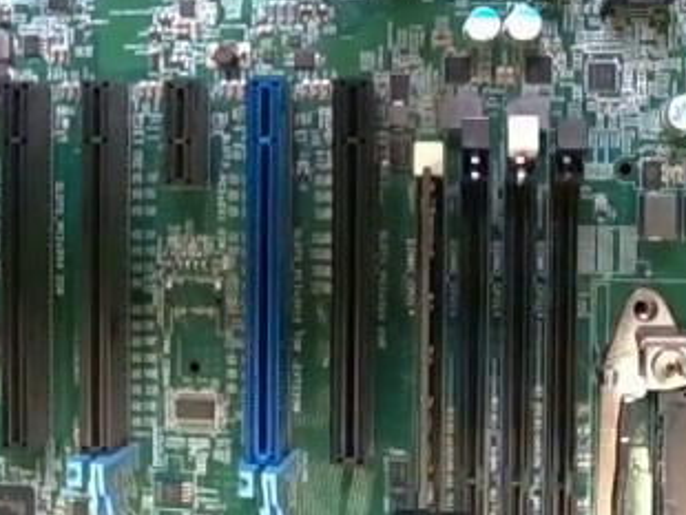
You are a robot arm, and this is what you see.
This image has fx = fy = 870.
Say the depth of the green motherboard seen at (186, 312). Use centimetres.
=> 21.8 centimetres
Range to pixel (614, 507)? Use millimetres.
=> 205 millimetres
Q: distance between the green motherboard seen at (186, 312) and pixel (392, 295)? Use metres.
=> 0.051 metres
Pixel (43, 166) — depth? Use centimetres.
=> 21.5 centimetres
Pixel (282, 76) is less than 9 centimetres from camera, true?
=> nope
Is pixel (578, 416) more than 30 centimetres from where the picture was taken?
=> nope
